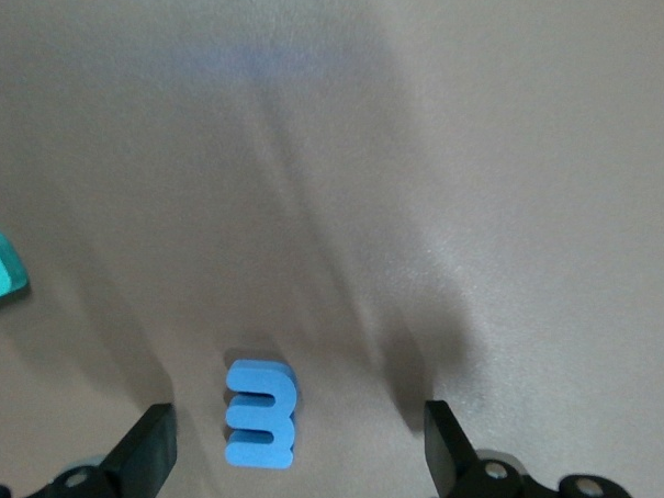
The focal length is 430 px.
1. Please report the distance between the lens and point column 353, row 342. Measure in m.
About 0.150 m.
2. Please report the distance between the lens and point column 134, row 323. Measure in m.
About 0.149 m.
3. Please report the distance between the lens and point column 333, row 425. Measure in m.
About 0.154 m.
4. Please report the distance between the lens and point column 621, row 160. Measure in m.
About 0.141 m.
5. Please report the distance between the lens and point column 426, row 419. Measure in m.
About 0.141 m.
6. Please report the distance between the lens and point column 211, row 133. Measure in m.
About 0.140 m.
